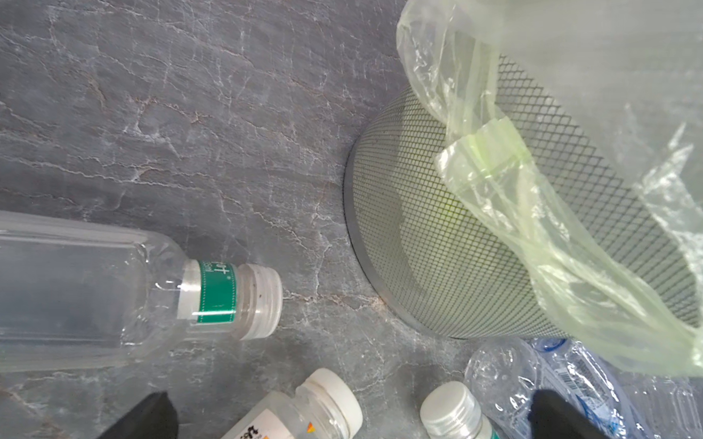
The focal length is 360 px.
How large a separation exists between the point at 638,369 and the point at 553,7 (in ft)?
0.42

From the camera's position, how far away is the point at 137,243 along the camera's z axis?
6.66 inches

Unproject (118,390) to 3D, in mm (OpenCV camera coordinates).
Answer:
(-124, 84, 191)

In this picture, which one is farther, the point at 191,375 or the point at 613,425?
the point at 613,425

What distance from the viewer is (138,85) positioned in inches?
9.49

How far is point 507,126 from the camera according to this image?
6.32 inches

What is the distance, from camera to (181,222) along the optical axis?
0.23 metres

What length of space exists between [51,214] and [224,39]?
0.17 m

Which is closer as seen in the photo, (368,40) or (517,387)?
(517,387)

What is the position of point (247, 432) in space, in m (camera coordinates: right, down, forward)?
(-0.052, 0.099, 0.181)

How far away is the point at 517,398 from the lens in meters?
0.27

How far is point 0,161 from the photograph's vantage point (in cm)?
19.1

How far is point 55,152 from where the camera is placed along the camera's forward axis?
0.674 feet

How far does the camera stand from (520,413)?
0.28 meters

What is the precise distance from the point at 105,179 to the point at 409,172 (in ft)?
0.62

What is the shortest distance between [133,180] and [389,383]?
0.22 metres

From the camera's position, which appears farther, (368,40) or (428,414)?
(368,40)
